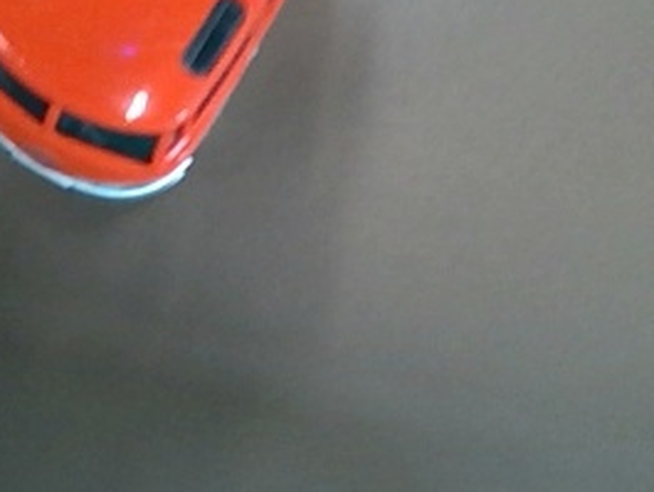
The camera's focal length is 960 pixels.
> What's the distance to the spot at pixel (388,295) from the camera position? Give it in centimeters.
21.6
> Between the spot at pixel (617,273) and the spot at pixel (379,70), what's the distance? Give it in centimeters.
7.0
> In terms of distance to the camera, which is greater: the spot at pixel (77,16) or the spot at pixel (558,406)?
spot at pixel (558,406)
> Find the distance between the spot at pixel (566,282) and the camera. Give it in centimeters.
22.4
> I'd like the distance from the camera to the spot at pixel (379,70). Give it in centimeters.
21.3
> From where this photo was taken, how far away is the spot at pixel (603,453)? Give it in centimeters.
22.7
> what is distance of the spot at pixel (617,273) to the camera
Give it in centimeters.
22.6
